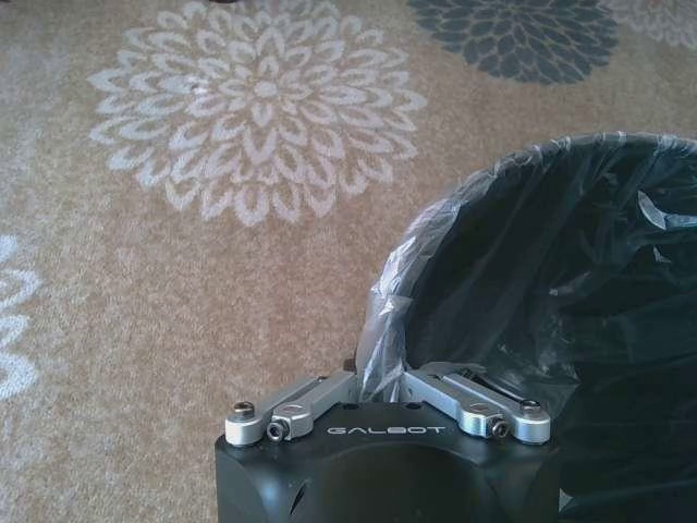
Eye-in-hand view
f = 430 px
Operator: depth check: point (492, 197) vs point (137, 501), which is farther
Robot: point (137, 501)
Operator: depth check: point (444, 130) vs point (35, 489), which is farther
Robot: point (444, 130)
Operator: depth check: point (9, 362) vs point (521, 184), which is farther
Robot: point (9, 362)
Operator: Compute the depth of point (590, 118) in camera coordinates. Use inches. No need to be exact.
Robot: 25
